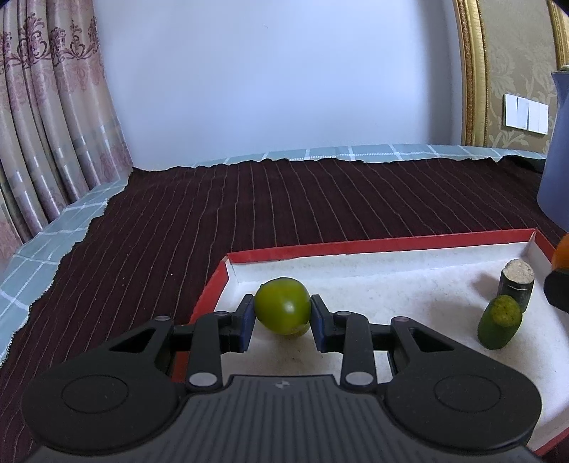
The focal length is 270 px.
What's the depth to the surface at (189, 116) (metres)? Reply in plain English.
Relative to the camera, the surface at (189, 116) sits at a depth of 0.808 m.
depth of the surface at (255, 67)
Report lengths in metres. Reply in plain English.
Relative to the camera, the surface at (255, 67) sits at a depth of 0.674 m.
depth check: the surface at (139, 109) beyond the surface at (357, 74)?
yes
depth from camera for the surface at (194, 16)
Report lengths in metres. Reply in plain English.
The z-distance from the camera to the surface at (194, 16) is 0.590 m.
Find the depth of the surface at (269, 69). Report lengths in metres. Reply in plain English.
The camera sees the surface at (269, 69) at a depth of 0.669 m.
